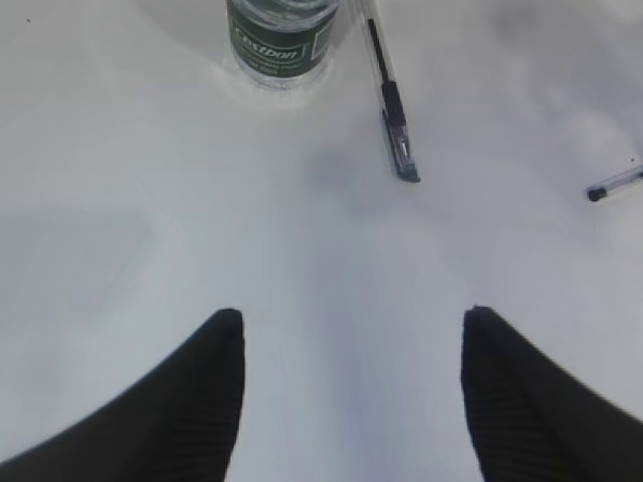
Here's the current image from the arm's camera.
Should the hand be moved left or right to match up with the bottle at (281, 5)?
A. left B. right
A. left

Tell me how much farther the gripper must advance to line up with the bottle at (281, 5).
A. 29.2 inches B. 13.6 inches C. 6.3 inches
C. 6.3 inches

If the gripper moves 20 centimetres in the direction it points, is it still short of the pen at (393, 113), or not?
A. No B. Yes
B. Yes

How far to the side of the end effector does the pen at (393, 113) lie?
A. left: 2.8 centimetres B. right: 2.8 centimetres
B. right: 2.8 centimetres

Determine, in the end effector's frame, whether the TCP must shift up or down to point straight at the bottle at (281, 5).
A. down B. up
B. up

